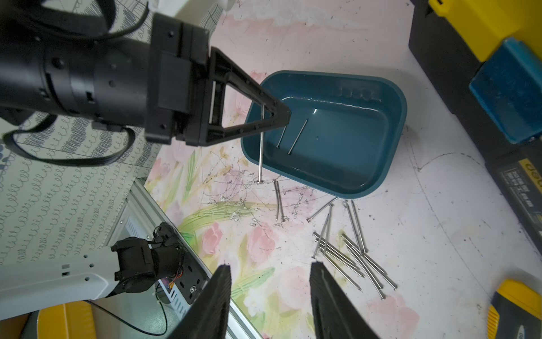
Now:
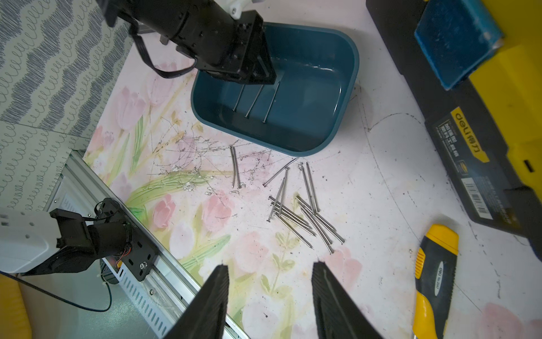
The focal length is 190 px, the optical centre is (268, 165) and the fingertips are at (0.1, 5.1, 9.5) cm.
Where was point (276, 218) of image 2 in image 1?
[321, 255]
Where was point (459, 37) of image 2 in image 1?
[525, 100]
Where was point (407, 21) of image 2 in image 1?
[459, 72]
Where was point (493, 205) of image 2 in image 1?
out of view
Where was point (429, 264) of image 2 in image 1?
[505, 326]
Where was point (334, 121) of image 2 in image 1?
[382, 163]
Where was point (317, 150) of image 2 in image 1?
[366, 192]
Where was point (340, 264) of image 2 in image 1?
[392, 311]
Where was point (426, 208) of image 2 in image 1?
[495, 258]
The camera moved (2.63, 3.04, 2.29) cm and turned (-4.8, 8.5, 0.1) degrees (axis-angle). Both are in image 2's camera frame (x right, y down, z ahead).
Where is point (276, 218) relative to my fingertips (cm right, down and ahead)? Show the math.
In image 1: (321, 255)
Lens distortion: small, but non-square pixels can throw off triangulation
Depth ~ 31.5 cm
Right of the camera ~ 1.3 cm
Down from the camera ~ 8.2 cm
Offset = (right, down, depth) - fingertips = (1.3, 8.2, 31.5) - (0.1, 5.1, 9.5) = (1.2, 3.1, 22.0) cm
Would closing now pinch that exact spot? no
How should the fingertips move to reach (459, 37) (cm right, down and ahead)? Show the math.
In image 1: (525, 100)
Lens distortion: small
Without the rotation = (525, 100) rotated by (4.8, -8.5, -0.1) degrees = (464, 94)
Shift in y = 94 - 37 = 57 px
Pixels from centre = 94 - 165 = -71 px
Depth = (focal length * move down - pixels from centre * move ahead) / shift = (190 * 3.04 - (-71) * 2.29) / 57 = (577.6 - (-162.59)) / 57 = 740.19 / 57 = 13.0 cm
Right of the camera ~ 13.2 cm
Down from the camera ~ -8.2 cm
Offset = (right, down, depth) - fingertips = (13.2, -8.2, 13.0) - (0.1, 5.1, 9.5) = (13.1, -13.3, 3.5) cm
Would closing now pinch that exact spot? no
